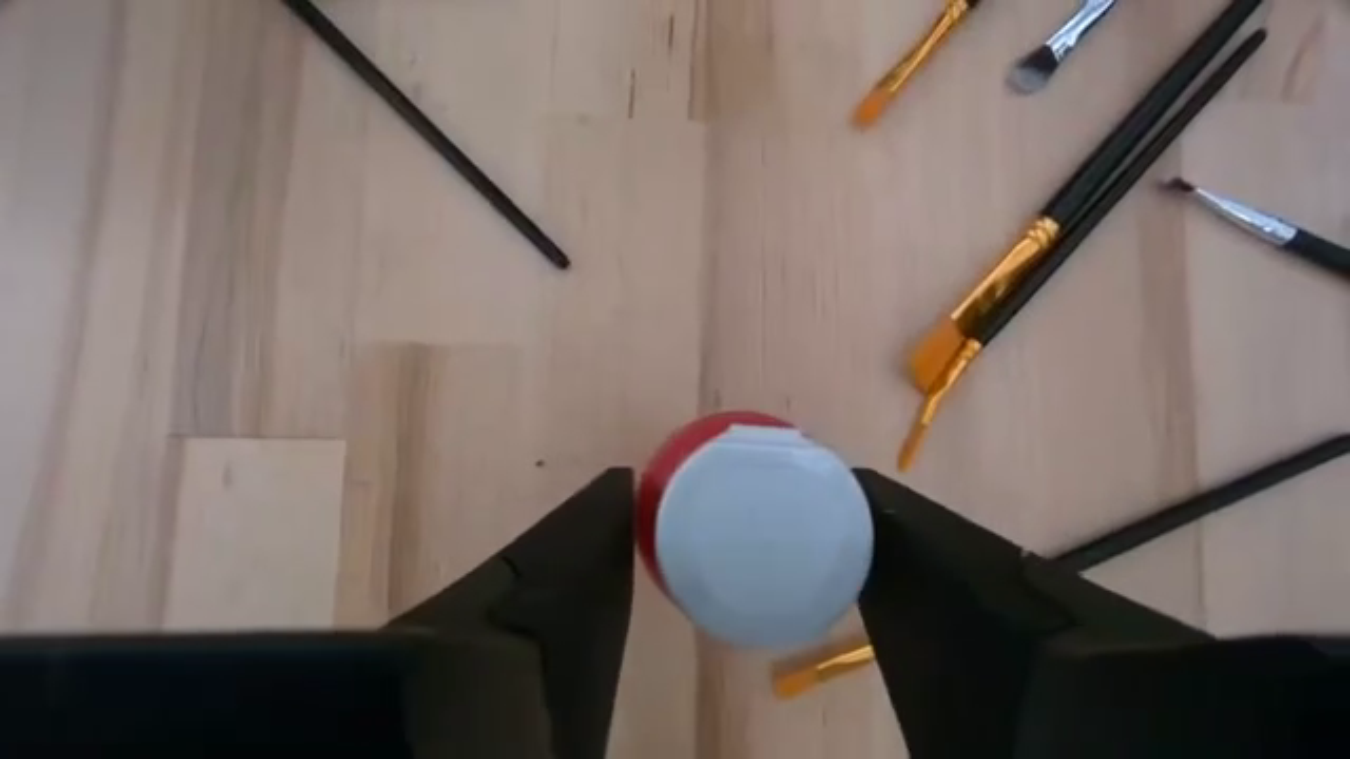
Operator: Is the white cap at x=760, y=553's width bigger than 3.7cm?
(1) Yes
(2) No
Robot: (2)
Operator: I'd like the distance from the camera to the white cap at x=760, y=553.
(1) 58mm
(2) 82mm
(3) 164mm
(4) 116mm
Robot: (2)
